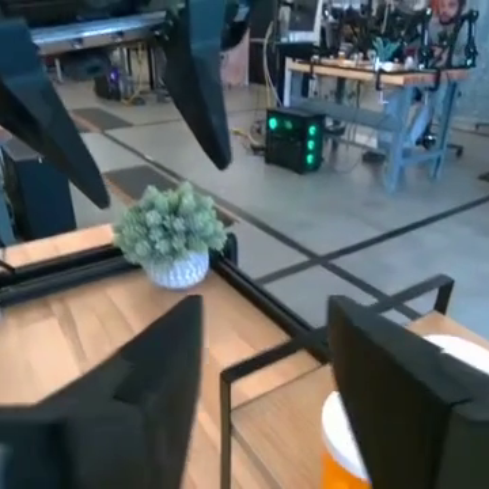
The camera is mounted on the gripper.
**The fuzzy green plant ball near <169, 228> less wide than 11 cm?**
no

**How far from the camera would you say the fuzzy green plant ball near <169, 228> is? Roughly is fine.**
I'd say 58 cm.

